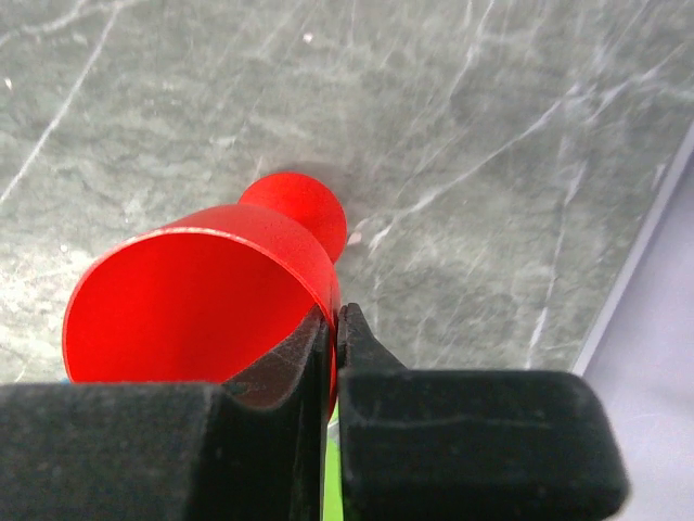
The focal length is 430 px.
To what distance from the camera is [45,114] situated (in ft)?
0.89

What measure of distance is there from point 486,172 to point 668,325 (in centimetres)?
18.1

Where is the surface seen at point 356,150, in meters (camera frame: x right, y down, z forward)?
(0.001, -0.072, 0.286)

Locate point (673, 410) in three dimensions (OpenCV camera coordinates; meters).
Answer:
(0.225, 0.108, 0.297)

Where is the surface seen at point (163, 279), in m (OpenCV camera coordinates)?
(-0.076, 0.009, 0.167)

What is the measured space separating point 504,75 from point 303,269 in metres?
0.23

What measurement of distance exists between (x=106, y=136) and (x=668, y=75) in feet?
1.24

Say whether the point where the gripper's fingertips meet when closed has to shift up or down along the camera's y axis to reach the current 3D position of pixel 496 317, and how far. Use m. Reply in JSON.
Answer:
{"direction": "down", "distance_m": 0.028}

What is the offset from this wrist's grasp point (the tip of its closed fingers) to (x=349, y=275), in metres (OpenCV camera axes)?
(-0.001, -0.004, 0.158)

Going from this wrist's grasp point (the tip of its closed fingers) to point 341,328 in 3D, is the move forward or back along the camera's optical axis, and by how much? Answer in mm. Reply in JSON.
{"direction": "back", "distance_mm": 33}

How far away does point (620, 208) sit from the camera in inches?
12.03

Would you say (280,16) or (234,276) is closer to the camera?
(234,276)

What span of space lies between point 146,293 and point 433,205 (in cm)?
19.8

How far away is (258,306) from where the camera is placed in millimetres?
200

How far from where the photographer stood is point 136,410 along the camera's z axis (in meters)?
0.03

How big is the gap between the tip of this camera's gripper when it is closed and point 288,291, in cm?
6.3

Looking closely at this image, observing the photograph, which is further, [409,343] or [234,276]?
[409,343]

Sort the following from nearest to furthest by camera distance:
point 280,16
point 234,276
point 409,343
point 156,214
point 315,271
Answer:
1. point 315,271
2. point 234,276
3. point 280,16
4. point 156,214
5. point 409,343

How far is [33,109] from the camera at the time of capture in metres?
0.27

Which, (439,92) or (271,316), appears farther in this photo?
(439,92)

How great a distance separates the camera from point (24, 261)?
29.3 cm

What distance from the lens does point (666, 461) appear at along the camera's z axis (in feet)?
0.95

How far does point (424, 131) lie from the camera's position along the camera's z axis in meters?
0.29

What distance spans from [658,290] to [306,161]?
0.925ft

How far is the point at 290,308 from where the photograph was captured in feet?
0.67

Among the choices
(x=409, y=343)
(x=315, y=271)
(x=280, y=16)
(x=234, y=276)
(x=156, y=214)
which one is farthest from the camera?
(x=409, y=343)

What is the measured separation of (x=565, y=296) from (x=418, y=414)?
0.33 meters
